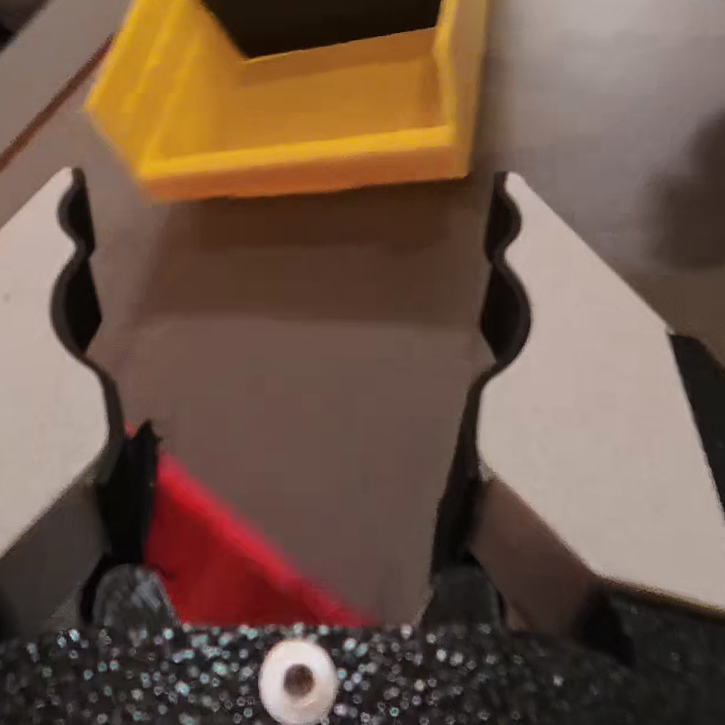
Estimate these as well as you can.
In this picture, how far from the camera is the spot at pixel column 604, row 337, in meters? about 0.092 m
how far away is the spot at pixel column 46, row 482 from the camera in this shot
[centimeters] about 6.8 cm
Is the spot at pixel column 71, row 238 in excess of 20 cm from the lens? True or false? false
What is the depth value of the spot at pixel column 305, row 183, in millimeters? about 366 mm
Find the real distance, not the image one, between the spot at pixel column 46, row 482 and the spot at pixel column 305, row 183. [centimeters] about 32.1 cm
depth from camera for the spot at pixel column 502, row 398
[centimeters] about 8.2 cm
